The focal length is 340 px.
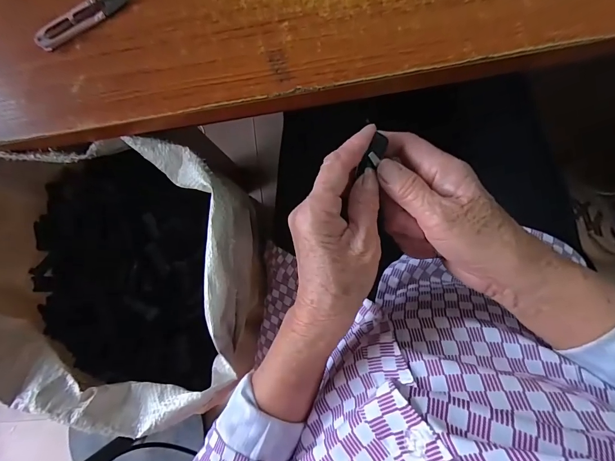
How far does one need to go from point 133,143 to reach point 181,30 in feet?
0.392

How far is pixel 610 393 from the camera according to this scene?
0.233 metres

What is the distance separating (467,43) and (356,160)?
0.163 m

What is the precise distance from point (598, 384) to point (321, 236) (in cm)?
20.4

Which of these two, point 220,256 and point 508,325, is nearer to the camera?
point 508,325

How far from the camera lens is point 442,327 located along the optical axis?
277 millimetres

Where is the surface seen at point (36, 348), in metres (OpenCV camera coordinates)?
(-0.292, 0.127, 0.354)

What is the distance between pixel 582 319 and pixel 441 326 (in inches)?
3.43

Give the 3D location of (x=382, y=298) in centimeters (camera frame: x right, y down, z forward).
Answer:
(7.0, 6.3, 32.8)

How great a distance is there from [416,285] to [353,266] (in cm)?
14.4

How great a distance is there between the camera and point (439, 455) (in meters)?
0.179

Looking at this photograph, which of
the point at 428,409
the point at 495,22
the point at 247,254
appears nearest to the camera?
the point at 428,409

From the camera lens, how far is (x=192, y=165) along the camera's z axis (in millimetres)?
346

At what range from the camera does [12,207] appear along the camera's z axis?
1.401 ft

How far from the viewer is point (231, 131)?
86.1 centimetres

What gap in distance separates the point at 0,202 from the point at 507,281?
0.546m

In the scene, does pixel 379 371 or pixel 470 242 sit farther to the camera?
pixel 379 371

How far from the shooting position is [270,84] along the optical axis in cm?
30.9

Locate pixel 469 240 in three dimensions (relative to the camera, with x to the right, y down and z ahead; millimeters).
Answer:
(100, 6, 220)

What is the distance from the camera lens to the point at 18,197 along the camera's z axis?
0.434 metres

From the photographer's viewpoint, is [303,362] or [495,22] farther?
[495,22]

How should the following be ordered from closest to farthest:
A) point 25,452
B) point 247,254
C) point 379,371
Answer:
point 379,371 → point 247,254 → point 25,452

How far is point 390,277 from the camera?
0.346 meters
